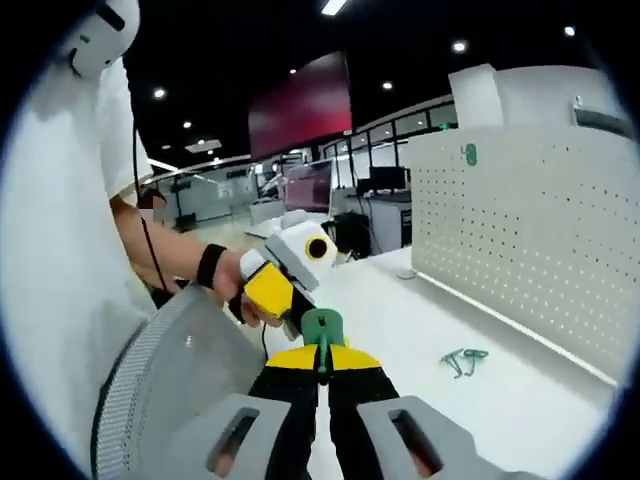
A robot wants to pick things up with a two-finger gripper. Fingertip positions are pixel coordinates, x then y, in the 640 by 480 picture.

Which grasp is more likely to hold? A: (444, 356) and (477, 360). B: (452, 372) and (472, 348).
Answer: B

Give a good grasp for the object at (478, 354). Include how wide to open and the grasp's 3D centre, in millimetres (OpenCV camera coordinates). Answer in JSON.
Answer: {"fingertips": [[450, 372], [479, 348]], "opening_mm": 79, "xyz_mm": [223, 175, 240]}

